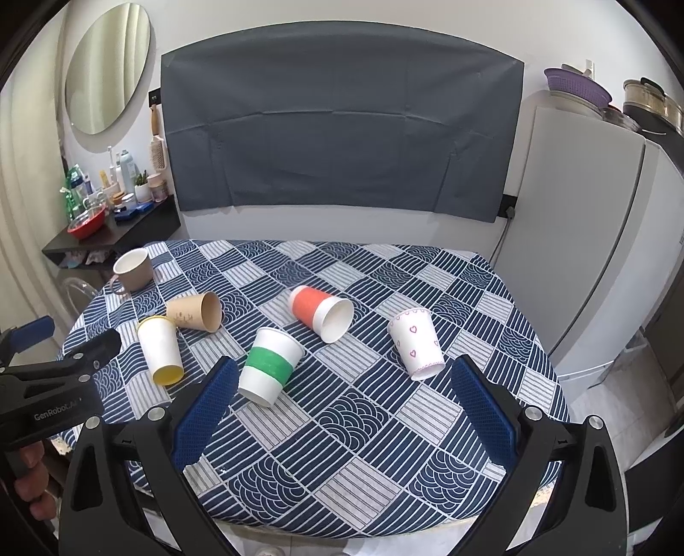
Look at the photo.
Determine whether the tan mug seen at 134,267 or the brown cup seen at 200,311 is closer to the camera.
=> The brown cup is nearer.
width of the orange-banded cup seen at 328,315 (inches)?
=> Best guess: 2.4 inches.
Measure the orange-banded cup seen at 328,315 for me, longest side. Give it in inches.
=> Maybe 4.0 inches.
